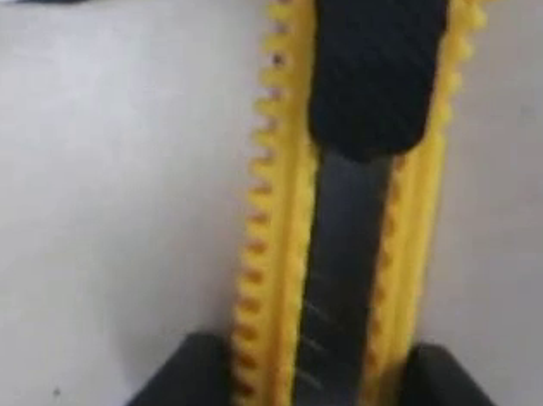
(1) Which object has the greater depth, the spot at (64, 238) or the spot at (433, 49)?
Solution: The spot at (64, 238)
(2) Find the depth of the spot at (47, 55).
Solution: 0.106 metres
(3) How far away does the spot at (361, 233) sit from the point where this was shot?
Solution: 0.098 metres
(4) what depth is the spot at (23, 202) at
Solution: 0.112 metres
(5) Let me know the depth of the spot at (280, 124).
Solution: 0.094 metres
